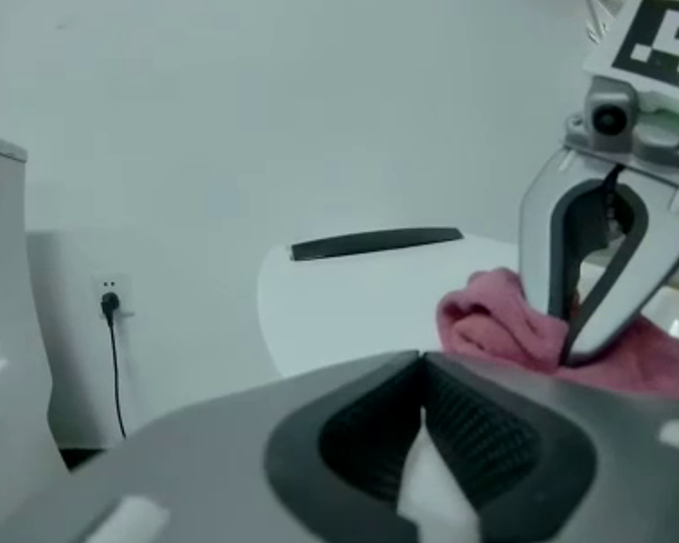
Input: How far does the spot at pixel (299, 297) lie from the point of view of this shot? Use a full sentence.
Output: Along the camera's viewing axis, the spot at pixel (299, 297) is 263 mm out.
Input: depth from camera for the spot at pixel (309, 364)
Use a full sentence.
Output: Seen from the camera, the spot at pixel (309, 364) lies at a depth of 167 mm.
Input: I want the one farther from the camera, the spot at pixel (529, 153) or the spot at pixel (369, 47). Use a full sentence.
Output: In this photo, of the spot at pixel (529, 153) and the spot at pixel (369, 47), the more distant one is the spot at pixel (529, 153).
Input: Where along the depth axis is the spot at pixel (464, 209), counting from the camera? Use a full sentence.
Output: From the viewpoint of this photo, the spot at pixel (464, 209) is 739 mm away.
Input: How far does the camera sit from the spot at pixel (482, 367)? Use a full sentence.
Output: Judging by eye, the spot at pixel (482, 367) is 92 mm from the camera.
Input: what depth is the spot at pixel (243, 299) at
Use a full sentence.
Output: The z-distance from the camera to the spot at pixel (243, 299) is 601 mm.
